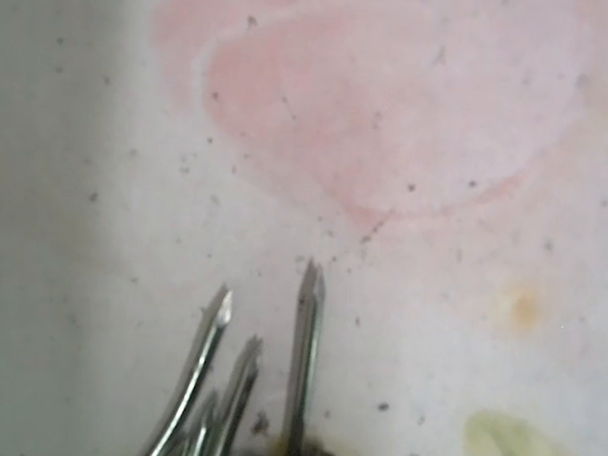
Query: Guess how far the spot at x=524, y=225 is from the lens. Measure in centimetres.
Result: Approximately 9.1 centimetres
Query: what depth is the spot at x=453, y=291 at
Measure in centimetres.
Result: Approximately 9.3 centimetres
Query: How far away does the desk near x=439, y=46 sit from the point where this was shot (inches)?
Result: Approximately 3.3 inches
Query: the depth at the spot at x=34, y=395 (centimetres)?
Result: Approximately 9.6 centimetres
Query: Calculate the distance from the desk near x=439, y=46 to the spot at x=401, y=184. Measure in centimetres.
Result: Approximately 2.1 centimetres
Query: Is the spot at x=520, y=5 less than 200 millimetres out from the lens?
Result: Yes
